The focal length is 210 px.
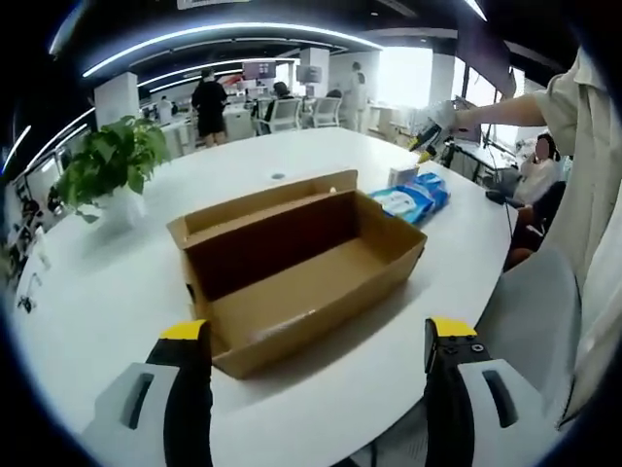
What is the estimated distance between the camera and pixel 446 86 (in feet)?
10.292

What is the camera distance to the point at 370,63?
4179 mm

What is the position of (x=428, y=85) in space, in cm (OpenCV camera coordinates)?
(262.1, -350.7, 346.3)

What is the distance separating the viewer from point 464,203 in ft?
1.704

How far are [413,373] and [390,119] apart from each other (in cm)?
509.8

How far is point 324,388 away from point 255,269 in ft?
0.650

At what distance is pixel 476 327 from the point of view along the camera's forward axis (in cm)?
22.8

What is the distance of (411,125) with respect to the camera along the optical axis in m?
3.912

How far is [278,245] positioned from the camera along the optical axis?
309 mm

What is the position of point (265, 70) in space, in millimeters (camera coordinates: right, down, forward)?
(-853, -2601, 2487)

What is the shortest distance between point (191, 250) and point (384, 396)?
296 mm

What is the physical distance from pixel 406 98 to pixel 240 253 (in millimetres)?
5516

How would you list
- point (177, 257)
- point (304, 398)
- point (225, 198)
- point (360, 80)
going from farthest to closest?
point (360, 80)
point (225, 198)
point (177, 257)
point (304, 398)

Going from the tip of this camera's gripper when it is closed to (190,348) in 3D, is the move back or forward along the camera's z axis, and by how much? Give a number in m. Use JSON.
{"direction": "back", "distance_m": 0.054}

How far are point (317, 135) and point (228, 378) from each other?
1089 mm

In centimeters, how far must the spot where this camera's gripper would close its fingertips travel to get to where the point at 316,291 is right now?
16.8

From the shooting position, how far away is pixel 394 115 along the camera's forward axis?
4.101 meters

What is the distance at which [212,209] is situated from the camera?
0.368 meters

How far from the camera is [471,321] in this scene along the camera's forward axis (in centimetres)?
23.4

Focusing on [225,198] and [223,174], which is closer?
[225,198]

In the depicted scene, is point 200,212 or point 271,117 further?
point 271,117

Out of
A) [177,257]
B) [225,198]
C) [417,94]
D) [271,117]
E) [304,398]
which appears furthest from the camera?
[417,94]

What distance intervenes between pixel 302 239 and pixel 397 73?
5764 millimetres

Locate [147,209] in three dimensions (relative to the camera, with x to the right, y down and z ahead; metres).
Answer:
(-0.514, -0.066, 0.455)

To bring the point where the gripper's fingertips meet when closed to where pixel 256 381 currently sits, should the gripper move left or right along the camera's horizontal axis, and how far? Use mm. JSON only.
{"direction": "left", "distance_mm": 69}

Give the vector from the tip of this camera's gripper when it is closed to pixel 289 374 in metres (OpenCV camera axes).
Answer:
(-0.031, 0.113, 0.070)

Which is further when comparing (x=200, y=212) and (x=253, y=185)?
(x=253, y=185)
